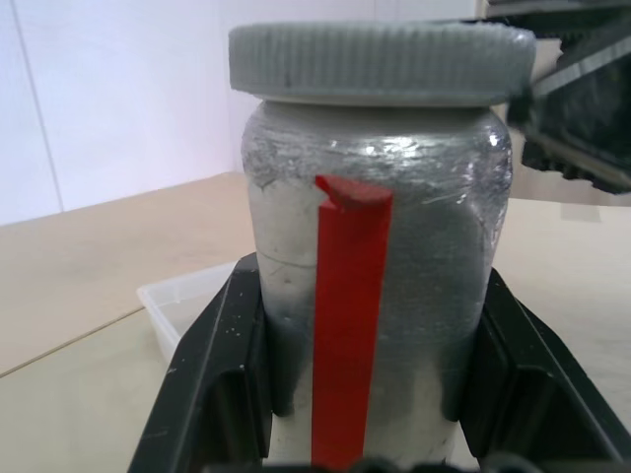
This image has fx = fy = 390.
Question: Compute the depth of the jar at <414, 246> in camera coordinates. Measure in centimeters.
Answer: Roughly 5.7 cm.

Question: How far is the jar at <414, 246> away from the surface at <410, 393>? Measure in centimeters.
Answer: Roughly 2.7 cm.

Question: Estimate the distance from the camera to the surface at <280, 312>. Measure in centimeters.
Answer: Roughly 6.6 cm.

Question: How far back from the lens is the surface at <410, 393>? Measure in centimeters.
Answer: Roughly 6.6 cm.

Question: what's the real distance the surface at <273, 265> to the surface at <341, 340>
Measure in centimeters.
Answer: Roughly 1.6 cm.

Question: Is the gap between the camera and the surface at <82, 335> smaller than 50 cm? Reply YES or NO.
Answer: YES.

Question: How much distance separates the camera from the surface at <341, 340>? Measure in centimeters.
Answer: Roughly 6.2 cm.

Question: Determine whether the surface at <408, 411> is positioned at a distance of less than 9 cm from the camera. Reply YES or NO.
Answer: YES.

